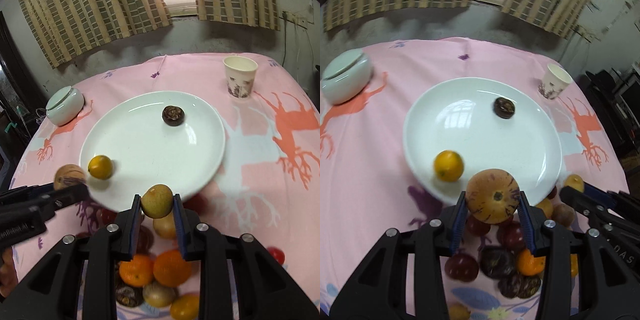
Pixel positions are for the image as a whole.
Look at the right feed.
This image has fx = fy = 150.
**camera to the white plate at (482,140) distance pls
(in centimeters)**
24.3

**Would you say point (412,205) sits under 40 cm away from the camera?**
Yes

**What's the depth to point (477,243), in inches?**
7.0

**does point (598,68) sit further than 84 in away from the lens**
No

